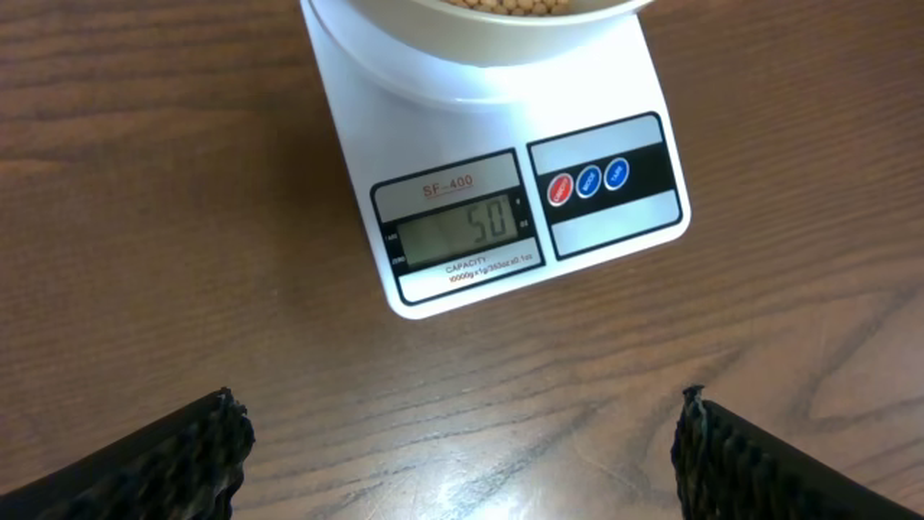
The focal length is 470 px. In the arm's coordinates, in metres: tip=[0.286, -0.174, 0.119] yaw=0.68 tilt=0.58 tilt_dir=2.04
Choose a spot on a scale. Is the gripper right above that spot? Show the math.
Scale: at (514, 161)
Spot straight below the gripper: (425, 363)
Offset right in the image ≈ 0.037 m
Offset up in the image ≈ 0.091 m
Image right, in the arm's axes = (cos(yaw), sin(yaw)) = (cos(0.68), sin(0.68)) = (0.778, 0.629)
Image up, in the arm's axes = (-sin(yaw), cos(yaw)) = (-0.629, 0.778)
Move = offset right × image right + offset up × image up = 0.037 × (0.778, 0.629) + 0.091 × (-0.629, 0.778) = (-0.028, 0.094) m
Target = tip + move = (0.286, -0.174) + (-0.028, 0.094) = (0.258, -0.080) m
Length of the move = √((-0.028)² + 0.094²) = 0.098 m
Lined up (within 0.02 m)? 0.098 ≥ 0.02, so no
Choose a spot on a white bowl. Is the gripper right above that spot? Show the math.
White bowl: at (480, 38)
Spot straight below the gripper: (425, 363)
Offset right in the image ≈ 0.009 m
Offset up in the image ≈ 0.106 m
Image right, in the arm's axes = (cos(yaw), sin(yaw)) = (cos(0.68), sin(0.68)) = (0.778, 0.629)
Image up, in the arm's axes = (-sin(yaw), cos(yaw)) = (-0.629, 0.778)
Move = offset right × image right + offset up × image up = 0.009 × (0.778, 0.629) + 0.106 × (-0.629, 0.778) = (-0.060, 0.088) m
Target = tip + move = (0.286, -0.174) + (-0.060, 0.088) = (0.226, -0.086) m
Length of the move = √((-0.060)² + 0.088²) = 0.107 m
Lined up (within 0.02 m)? 0.107 ≥ 0.02, so no
